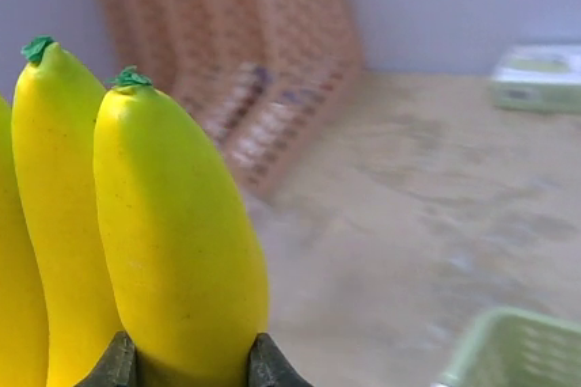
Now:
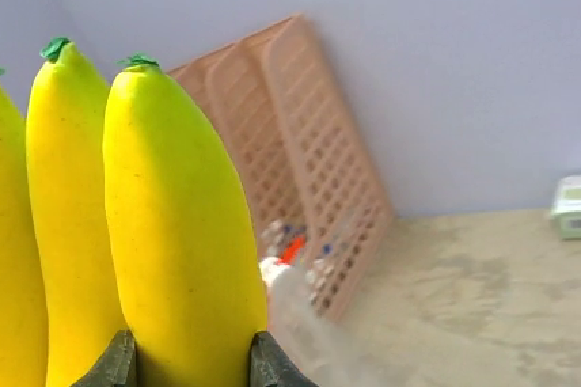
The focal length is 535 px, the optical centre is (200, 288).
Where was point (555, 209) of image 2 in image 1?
[496, 77]
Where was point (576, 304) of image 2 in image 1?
[485, 168]
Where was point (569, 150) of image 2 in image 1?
[525, 18]
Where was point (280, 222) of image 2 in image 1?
[252, 64]
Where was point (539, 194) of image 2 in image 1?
[489, 62]
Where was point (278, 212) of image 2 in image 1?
[251, 53]
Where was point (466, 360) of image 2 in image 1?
[383, 207]
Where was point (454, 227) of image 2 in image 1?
[411, 86]
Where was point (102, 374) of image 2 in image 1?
on the gripper
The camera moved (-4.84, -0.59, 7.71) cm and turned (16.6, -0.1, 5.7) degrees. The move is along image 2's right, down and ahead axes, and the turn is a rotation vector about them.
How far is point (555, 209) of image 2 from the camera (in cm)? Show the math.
In image 1: (496, 77)
Lens distortion: too large to triangulate
Depth ≈ 48.7 cm
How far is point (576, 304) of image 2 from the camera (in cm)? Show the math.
In image 1: (485, 168)
Lens distortion: too large to triangulate
Depth ≈ 44.6 cm
